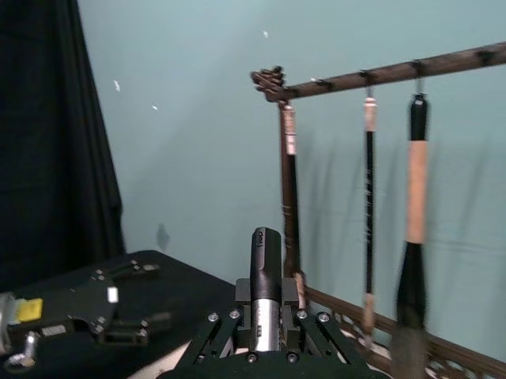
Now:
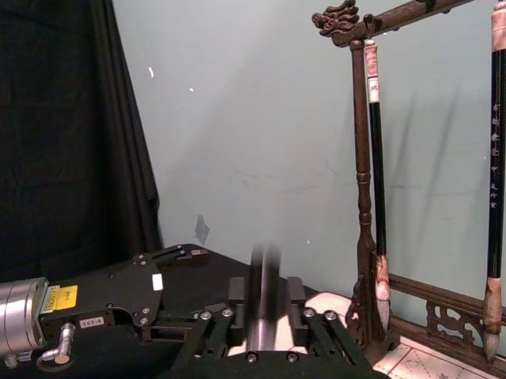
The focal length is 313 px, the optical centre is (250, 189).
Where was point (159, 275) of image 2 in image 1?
[114, 289]
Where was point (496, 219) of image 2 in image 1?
[369, 251]
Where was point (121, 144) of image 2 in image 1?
[85, 152]
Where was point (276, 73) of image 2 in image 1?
[229, 104]
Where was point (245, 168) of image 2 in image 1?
[202, 184]
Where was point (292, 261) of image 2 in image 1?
[241, 270]
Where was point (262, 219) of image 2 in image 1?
[216, 231]
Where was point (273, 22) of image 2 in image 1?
[227, 60]
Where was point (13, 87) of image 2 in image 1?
out of view
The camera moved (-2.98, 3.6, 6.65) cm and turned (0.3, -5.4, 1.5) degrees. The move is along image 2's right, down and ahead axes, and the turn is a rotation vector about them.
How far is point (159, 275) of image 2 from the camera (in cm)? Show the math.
In image 1: (114, 289)
Lens distortion: small
Without the rotation = (114, 289) rotated by (-0.3, 5.4, -1.5) degrees = (150, 290)
Shift in y = 290 − 275 = 15 px
Pixels from centre = 290 − 189 = 101 px
Depth = (focal length × move down − pixels from centre × move ahead) / shift = (313 × 3.6 − 101 × 6.65) / 15 = (1126.8 − 671.65) / 15 = 455.15 / 15 = 30.3 cm
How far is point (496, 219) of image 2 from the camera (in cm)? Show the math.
In image 1: (369, 251)
Lens distortion: small
Without the rotation = (369, 251) rotated by (-0.3, 5.4, -1.5) degrees = (406, 252)
Shift in x = 406 − 496 = -90 px
Pixels from centre = 406 − 250 = 156 px
Depth = (focal length × move right − pixels from centre × move ahead) / shift = (313 × (-2.98) − 156 × 6.65) / (-90) = (-932.74 − 1037.4) / (-90) = -1970.14 / (-90) = 21.9 cm
